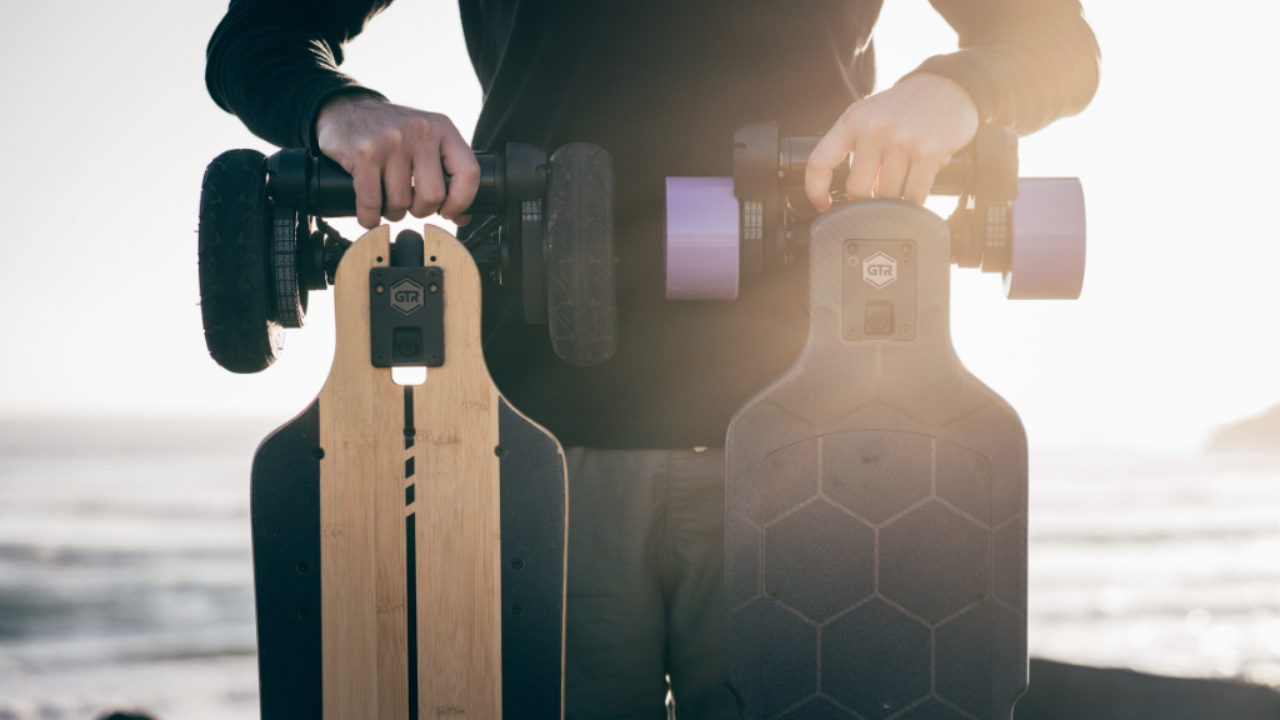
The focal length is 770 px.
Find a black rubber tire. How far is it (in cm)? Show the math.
Position in the image: (236, 263)
Edges: (231, 150), (243, 370)
Size in pixels = sqrt((243 - 231)^2 + (370 - 150)^2) = 220 px
True size: about 17.1 cm
Depth = focal length * true size / size in pixels = 770 * 17.1 / 220 = 59.9 cm
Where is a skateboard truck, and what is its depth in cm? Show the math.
Position in the image: (503, 239)
Edges: (200, 250), (610, 239)
Size in pixels = sqrt((610 - 200)^2 + (250 - 239)^2) = 410 px
True size: about 32.3 cm
Depth = focal length * true size / size in pixels = 770 * 32.3 / 410 = 60.7 cm
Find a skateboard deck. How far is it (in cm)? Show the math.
Position in the image: (410, 529)
Edges: (410, 718), (425, 229)
Size in pixels = sqrt((425 - 410)^2 + (718 - 229)^2) = 489 px
True size: about 40.1 cm
Depth = focal length * true size / size in pixels = 770 * 40.1 / 489 = 63.1 cm
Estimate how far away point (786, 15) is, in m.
0.730
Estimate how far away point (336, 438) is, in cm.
63.0
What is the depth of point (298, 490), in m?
0.628
